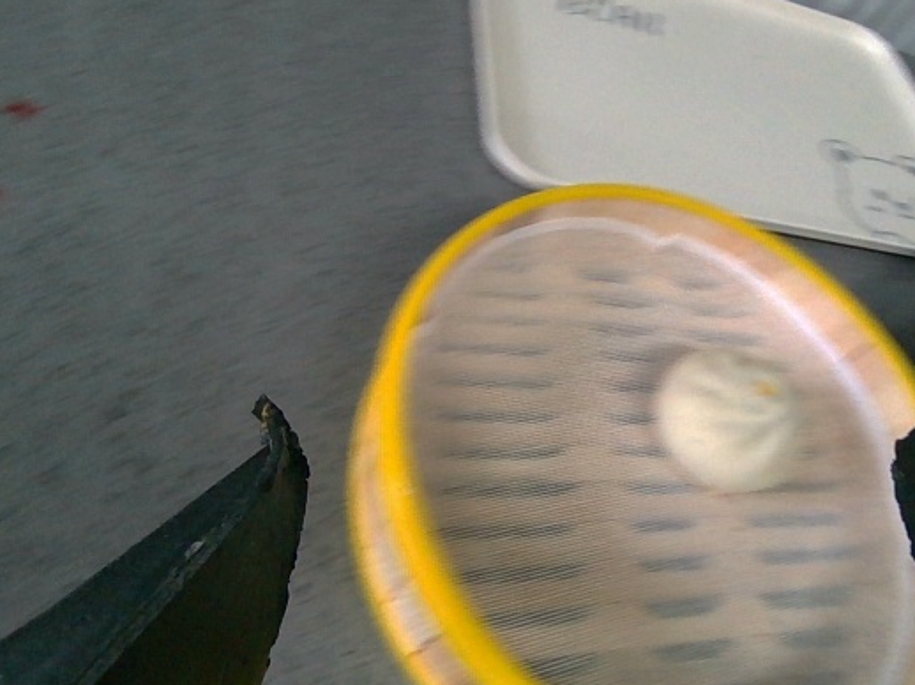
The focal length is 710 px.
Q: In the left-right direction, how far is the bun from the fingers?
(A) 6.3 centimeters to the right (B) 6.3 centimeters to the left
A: A
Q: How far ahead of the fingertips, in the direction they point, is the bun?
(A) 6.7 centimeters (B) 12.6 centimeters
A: B
